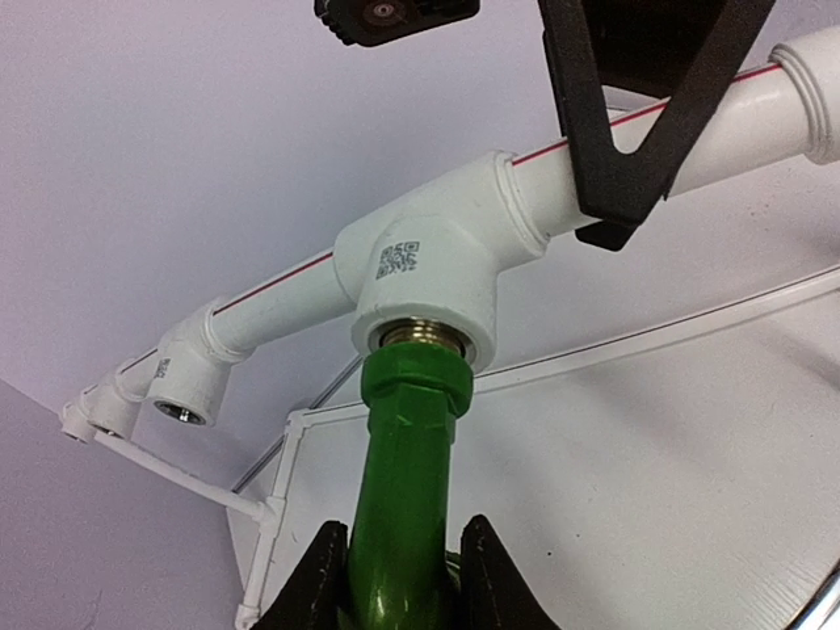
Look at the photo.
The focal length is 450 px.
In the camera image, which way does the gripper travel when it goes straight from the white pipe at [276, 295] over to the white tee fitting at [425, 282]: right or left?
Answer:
Right
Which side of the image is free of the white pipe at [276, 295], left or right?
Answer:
Right
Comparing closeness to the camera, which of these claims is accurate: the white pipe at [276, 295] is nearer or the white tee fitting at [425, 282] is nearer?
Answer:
The white tee fitting is nearer
